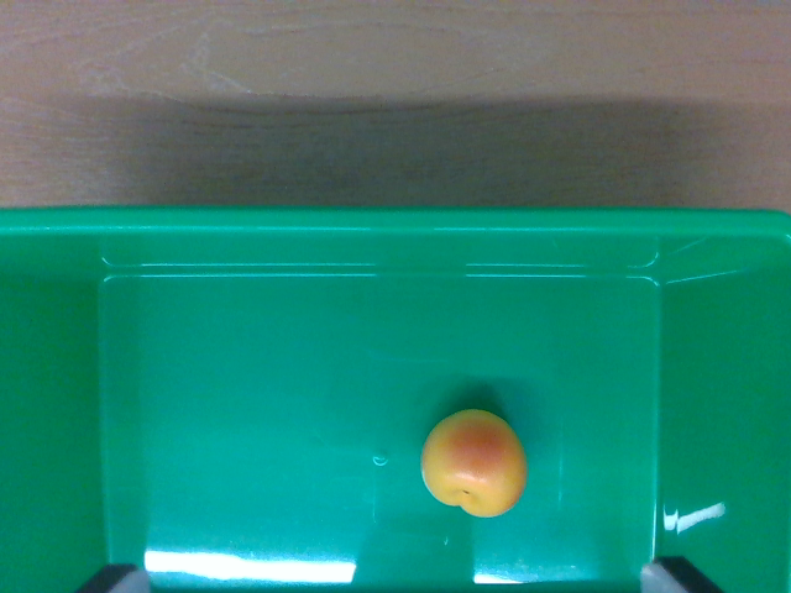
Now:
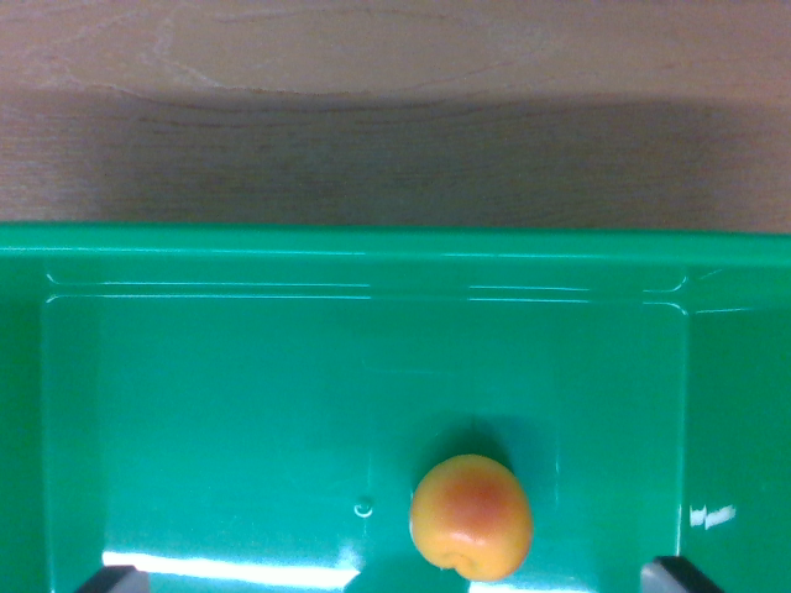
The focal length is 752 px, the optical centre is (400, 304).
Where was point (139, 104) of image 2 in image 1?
[180, 108]
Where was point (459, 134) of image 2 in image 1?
[459, 131]
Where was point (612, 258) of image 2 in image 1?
[587, 231]
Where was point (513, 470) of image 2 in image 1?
[511, 425]
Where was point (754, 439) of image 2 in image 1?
[715, 388]
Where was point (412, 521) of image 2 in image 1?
[423, 467]
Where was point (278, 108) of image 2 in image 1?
[302, 110]
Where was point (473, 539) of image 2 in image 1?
[476, 477]
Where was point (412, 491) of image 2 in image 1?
[422, 443]
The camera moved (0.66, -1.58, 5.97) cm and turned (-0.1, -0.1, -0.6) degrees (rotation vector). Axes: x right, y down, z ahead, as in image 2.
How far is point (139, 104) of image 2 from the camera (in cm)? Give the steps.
In image 1: (180, 108)
Lens distortion: small
Corrected for the turn = (180, 108) rotated by (0.1, 0.1, 0.6) degrees = (183, 104)
Shift in x = 183 − 139 = 44 px
Pixels from centre = 183 − 400 = -217 px
Depth = (focal length × move right − pixels from centre × move ahead) / shift = (752 × 0.66 − (-217) × 5.97) / 44 = (496.32 − (-1295.49)) / 44 = 1791.81 / 44 = 40.7 cm
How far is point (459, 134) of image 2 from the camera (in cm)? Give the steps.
In image 1: (459, 131)
Lens distortion: small
Corrected for the turn = (459, 131) rotated by (0.1, 0.1, 0.6) degrees = (462, 130)
Shift in y = 130 − 134 = -4 px, too small to triangulate
Depth ≈ 40.5 cm
